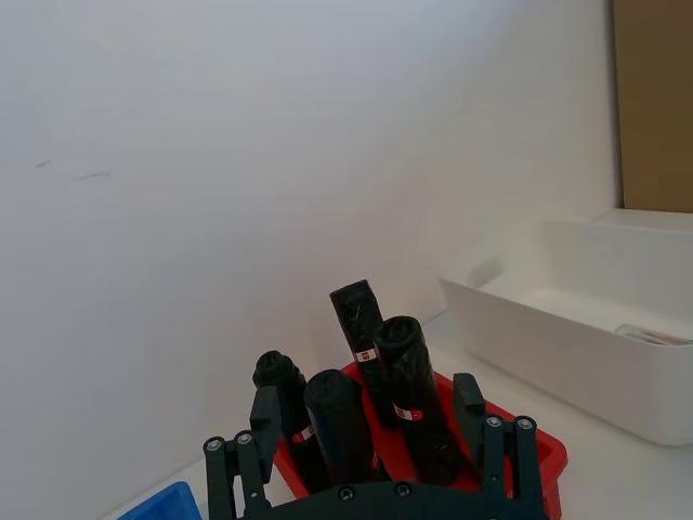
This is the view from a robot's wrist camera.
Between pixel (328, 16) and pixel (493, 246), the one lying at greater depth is pixel (493, 246).
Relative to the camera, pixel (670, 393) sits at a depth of 324 mm.
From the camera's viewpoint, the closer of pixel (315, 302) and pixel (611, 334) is pixel (611, 334).
